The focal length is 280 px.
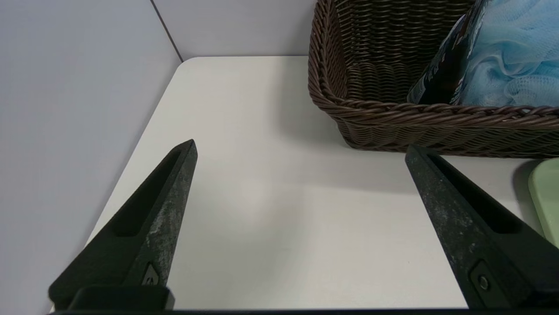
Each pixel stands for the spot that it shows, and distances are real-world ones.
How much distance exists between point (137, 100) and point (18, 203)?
6.98 inches

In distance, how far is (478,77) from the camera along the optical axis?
24.4cm

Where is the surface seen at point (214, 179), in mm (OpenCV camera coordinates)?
(-73, 22, 316)

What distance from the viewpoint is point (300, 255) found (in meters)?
0.257

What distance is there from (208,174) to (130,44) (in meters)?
0.192

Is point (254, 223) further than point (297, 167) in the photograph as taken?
No

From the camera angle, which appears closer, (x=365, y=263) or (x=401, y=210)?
(x=365, y=263)

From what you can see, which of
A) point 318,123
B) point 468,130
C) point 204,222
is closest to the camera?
point 468,130

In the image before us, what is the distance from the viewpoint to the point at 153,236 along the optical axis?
0.077 metres

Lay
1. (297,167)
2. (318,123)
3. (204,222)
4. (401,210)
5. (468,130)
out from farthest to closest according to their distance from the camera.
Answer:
(318,123), (297,167), (204,222), (401,210), (468,130)

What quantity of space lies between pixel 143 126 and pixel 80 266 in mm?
350

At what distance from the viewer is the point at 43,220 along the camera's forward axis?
9.89 inches

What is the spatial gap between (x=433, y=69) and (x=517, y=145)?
109 mm

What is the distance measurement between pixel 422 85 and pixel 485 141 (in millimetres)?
76

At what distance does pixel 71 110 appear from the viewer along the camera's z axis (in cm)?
27.2

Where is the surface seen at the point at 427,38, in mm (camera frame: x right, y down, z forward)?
(178, -145, 335)

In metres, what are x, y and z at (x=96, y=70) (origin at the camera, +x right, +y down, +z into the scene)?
(-0.195, -0.095, 0.298)

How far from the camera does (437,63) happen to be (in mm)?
223

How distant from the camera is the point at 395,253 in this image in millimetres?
246

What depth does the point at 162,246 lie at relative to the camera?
83mm

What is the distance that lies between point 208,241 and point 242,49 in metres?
0.285

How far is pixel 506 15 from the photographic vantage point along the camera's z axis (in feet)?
0.745

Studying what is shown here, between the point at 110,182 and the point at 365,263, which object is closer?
the point at 365,263
